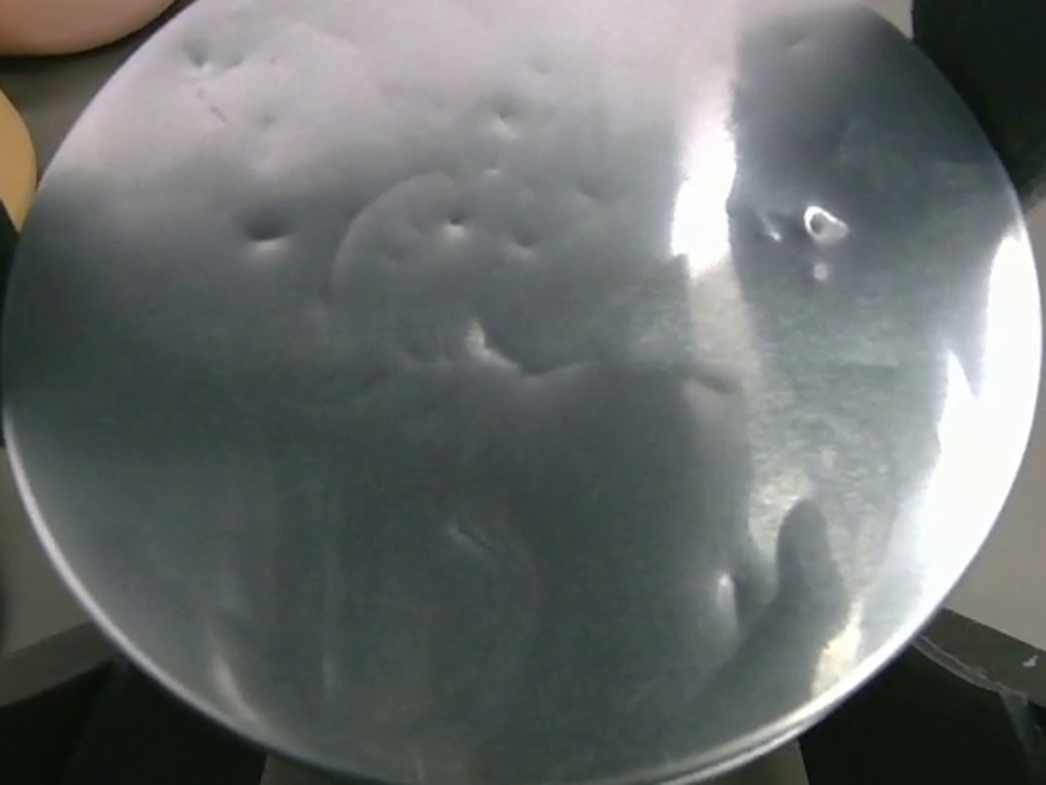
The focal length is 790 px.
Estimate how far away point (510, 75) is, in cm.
7.4
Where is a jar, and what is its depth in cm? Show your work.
Pixel: (516, 351)
Opposite edges: (3, 377), (1038, 377)
Apparent size = 1038 − 3 = 1035 px
True size ≈ 8.9 cm
Distance from the camera = focal length × true size ÷ apparent size = 790 × 8.9 ÷ 1035 = 6.8 cm
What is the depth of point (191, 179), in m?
0.073
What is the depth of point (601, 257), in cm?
7.0
